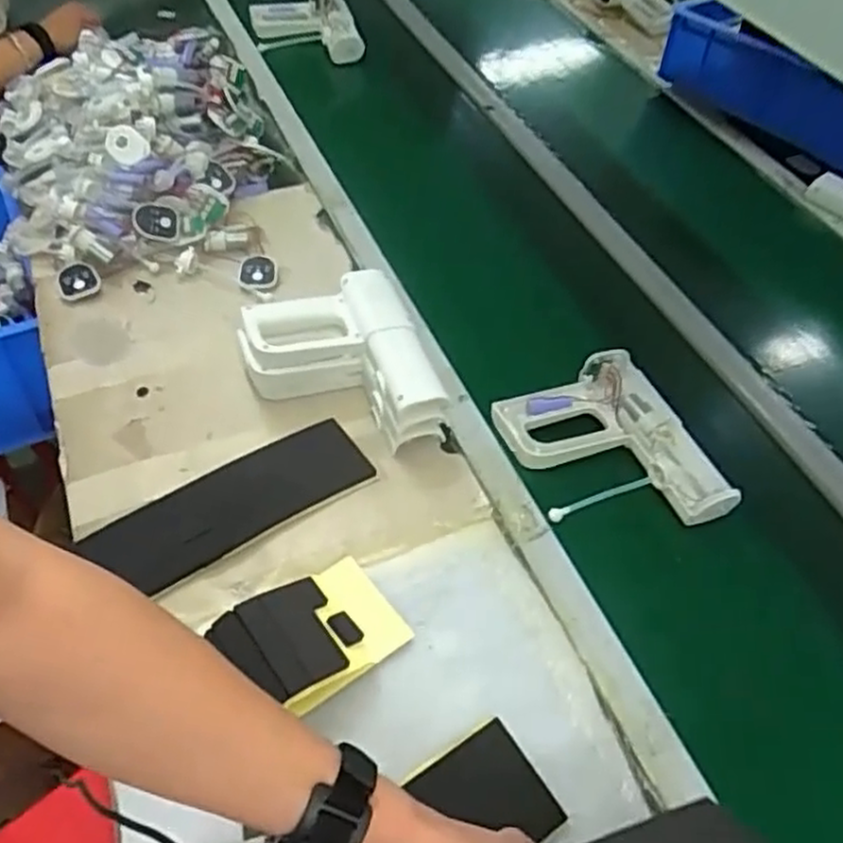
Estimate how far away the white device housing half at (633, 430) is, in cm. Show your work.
Edge pixels: (587, 357), (717, 518)
True size: about 22.4 cm
Size in the image = sqrt((717 - 587)^2 + (518 - 357)^2) = 207 px
Focal length: about 740 px
Distance from the camera = focal length * true size / size in the image = 740 * 22.4 / 207 = 80.1 cm
